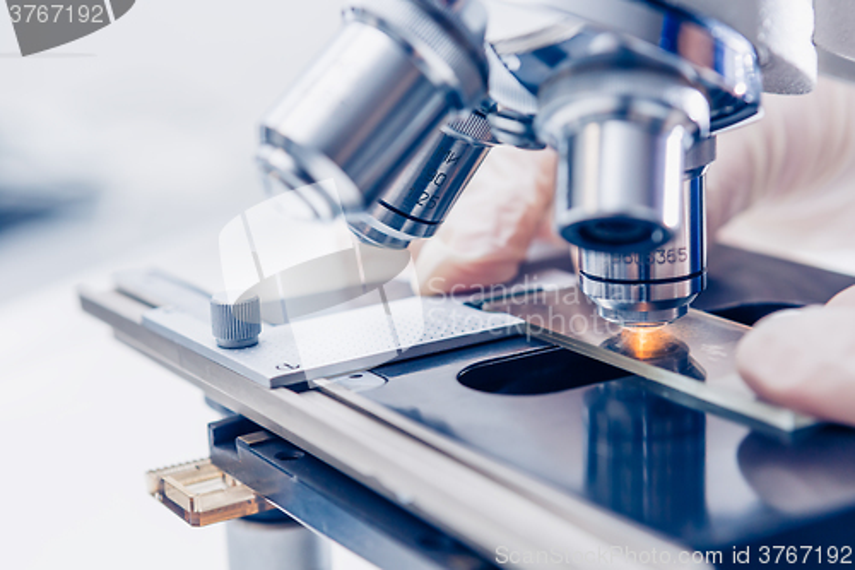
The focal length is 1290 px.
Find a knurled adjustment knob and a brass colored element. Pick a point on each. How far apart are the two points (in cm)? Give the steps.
Knurled adjustment knob: pixel (235, 320), depth ≈ 26.0 cm
Brass colored element: pixel (204, 493), depth ≈ 25.4 cm
Difference across the image ≈ 3.4 cm
Depth difference = 26.0 − 25.4 = 0.6 cm
Total distance = √(difference across the image² + depth difference²) = √(3.4² + 0.6²) = 3.5 cm
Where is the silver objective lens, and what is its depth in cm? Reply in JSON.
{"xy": [659, 266], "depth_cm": 23.0}
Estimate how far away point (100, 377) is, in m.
0.383
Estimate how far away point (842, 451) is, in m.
0.217
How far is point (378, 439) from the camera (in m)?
0.223
